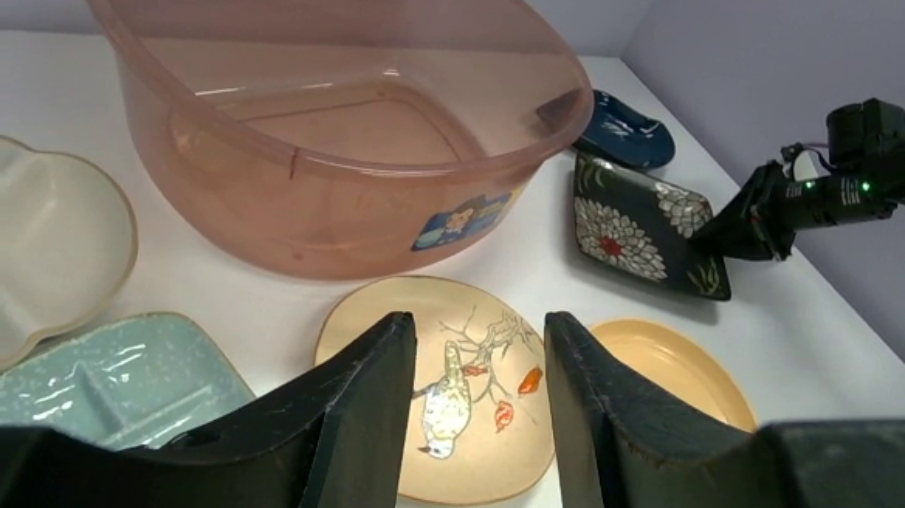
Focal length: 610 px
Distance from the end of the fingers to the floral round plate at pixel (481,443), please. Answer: 0.337 metres
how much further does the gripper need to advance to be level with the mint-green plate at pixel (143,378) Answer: 0.101 metres
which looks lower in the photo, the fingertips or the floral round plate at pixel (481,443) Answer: The floral round plate at pixel (481,443)
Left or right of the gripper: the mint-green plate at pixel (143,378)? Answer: Left
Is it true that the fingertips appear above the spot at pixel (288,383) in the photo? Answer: Yes
